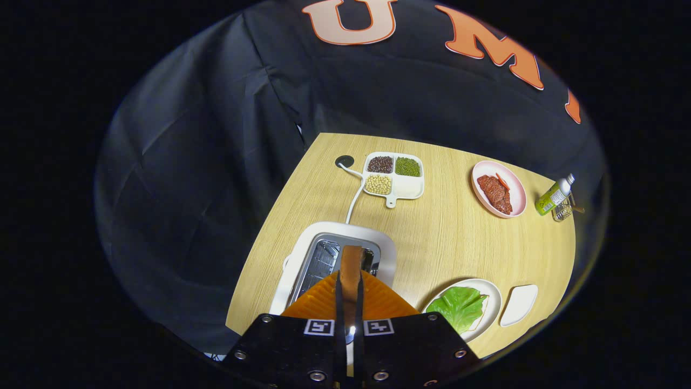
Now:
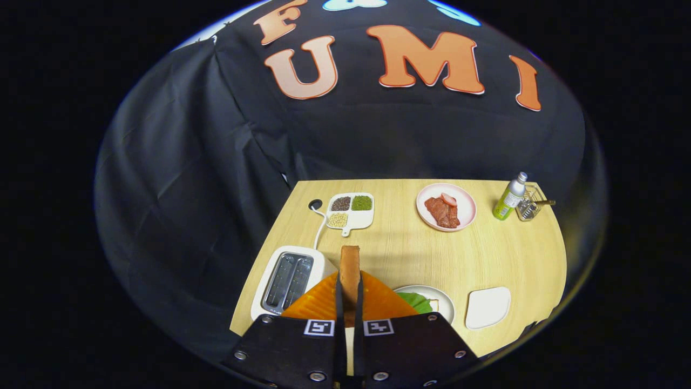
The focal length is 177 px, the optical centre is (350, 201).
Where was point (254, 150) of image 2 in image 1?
[268, 97]
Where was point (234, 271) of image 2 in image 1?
[230, 240]
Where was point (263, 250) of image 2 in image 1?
[272, 217]
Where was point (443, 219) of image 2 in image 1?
[499, 202]
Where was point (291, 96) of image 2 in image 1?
[328, 41]
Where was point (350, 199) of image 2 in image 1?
[392, 159]
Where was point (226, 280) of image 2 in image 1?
[219, 252]
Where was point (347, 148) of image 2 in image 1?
[388, 102]
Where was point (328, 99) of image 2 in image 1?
[376, 48]
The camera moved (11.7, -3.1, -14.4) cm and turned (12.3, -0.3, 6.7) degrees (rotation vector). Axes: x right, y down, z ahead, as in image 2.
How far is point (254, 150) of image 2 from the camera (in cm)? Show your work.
Same point in image 1: (268, 97)
Lens distortion: too large to triangulate
Depth ≈ 84.3 cm
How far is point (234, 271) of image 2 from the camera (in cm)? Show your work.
Same point in image 1: (230, 240)
Lens distortion: too large to triangulate
Depth ≈ 73.4 cm
